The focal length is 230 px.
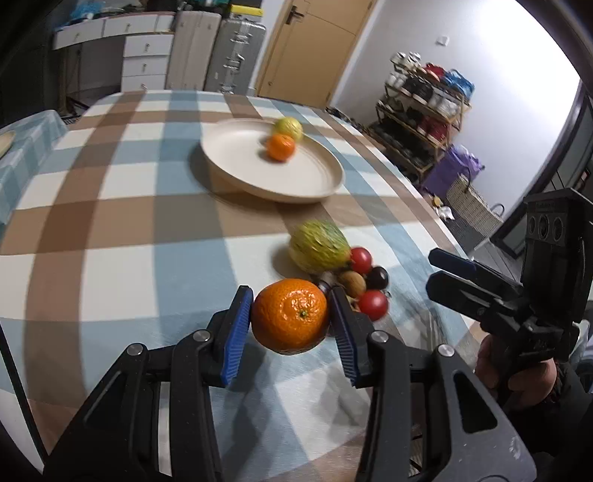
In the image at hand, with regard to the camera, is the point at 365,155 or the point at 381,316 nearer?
the point at 381,316

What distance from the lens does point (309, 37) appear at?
1.600 metres

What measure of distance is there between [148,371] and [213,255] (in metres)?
0.128

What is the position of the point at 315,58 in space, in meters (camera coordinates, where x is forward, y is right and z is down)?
(1.836, 0.210, -1.889)

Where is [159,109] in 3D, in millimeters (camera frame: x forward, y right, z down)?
(325, -258, -247)

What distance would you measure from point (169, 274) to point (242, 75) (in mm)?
1739

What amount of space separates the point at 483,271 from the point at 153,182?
35.7cm

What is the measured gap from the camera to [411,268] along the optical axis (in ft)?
0.881

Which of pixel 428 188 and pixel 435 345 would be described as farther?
pixel 428 188

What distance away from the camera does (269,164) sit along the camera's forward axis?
0.979ft

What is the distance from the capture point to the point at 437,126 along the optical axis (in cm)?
122.2

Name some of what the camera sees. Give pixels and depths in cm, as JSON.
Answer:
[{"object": "orange", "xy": [290, 315], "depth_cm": 10.4}]

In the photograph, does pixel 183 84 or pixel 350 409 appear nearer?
pixel 350 409

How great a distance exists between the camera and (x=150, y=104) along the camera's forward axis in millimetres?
330

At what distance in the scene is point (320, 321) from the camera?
0.109 m

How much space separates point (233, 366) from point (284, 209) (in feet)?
0.644

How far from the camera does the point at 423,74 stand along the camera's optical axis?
1.133 meters

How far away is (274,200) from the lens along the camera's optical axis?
235 millimetres
